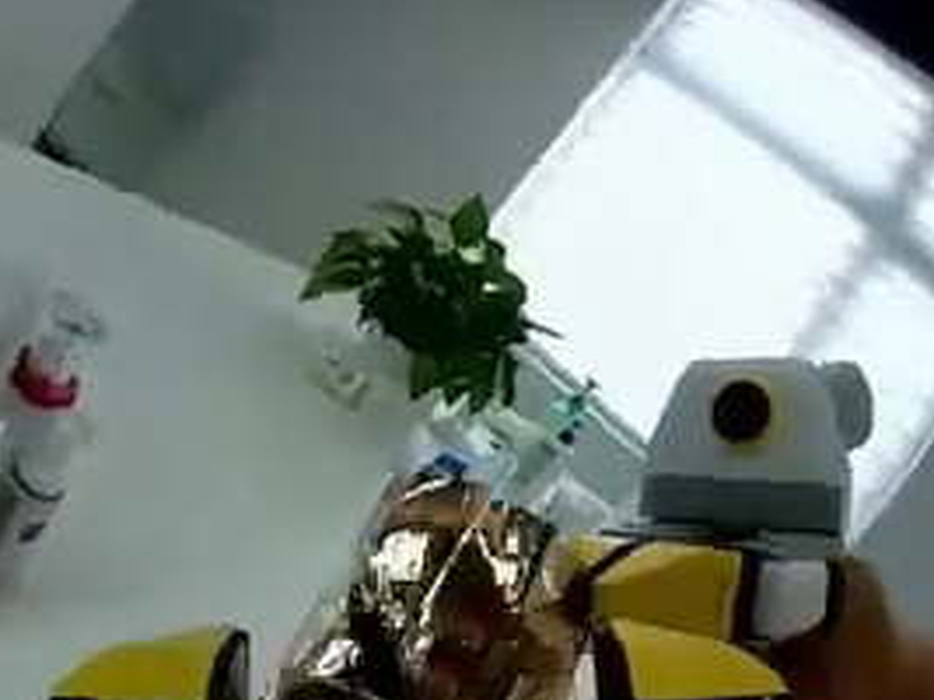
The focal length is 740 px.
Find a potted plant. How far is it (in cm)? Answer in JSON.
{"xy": [432, 285], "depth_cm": 108.0}
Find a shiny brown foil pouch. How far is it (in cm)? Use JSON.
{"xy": [432, 652], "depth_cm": 11.0}
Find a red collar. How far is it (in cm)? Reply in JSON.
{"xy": [50, 400], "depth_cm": 34.2}
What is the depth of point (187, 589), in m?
0.48
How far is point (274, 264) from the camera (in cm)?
169.4
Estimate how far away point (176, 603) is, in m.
0.46
